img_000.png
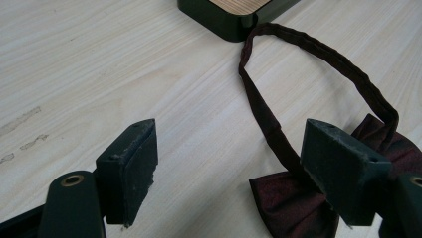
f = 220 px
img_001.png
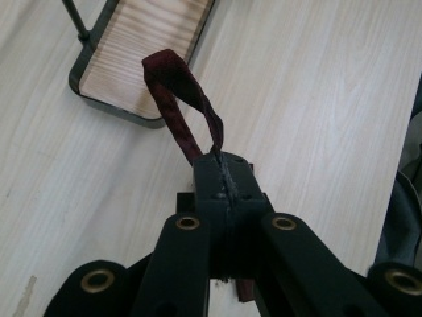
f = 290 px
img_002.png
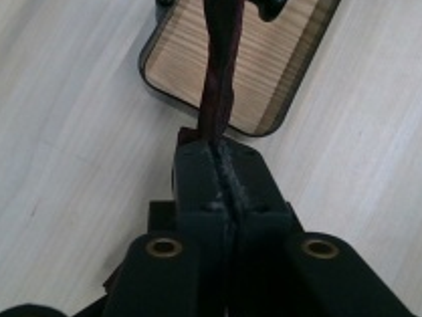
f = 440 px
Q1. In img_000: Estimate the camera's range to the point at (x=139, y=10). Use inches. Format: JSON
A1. {"value_in": 9.2}

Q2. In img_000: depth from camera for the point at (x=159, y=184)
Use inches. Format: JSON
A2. {"value_in": 5.7}

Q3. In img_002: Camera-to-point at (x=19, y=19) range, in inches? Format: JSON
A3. {"value_in": 11.6}

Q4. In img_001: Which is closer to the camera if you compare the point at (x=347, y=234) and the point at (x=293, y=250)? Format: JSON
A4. {"value": "point at (x=293, y=250)"}

